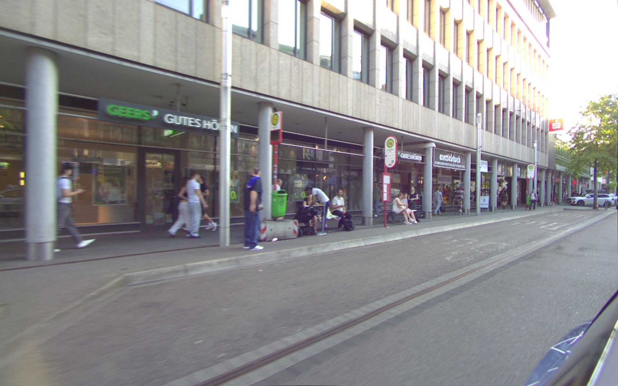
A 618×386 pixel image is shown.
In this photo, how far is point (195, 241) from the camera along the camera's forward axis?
8.29 metres

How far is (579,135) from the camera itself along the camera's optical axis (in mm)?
32336

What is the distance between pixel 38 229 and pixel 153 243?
7.49 feet

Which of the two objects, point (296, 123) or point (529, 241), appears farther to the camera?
point (296, 123)

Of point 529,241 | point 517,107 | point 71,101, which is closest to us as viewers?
point 71,101

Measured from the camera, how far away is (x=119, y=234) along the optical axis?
30.0 feet

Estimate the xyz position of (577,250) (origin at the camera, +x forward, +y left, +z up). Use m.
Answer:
(8.38, -7.16, -1.53)

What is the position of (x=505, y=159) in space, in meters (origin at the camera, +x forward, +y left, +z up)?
(26.42, -16.63, 2.36)

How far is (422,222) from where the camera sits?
1359 cm

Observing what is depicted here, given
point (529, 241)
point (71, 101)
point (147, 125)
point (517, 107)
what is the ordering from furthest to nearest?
1. point (517, 107)
2. point (529, 241)
3. point (71, 101)
4. point (147, 125)

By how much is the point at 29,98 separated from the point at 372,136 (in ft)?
42.1

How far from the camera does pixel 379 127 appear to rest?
13.4m

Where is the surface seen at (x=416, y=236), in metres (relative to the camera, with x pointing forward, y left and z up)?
(10.46, -3.64, -1.49)

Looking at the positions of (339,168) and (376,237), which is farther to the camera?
(339,168)

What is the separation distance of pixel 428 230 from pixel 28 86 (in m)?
11.5

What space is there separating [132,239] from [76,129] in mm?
3528

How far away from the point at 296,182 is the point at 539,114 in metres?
27.7

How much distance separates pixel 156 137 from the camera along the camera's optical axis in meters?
12.3

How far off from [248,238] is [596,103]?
37.9 m

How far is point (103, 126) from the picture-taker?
10688 millimetres

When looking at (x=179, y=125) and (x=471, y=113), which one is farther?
(x=471, y=113)

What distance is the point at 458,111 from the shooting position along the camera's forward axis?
60.5ft

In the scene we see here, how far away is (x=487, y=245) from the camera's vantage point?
355 inches
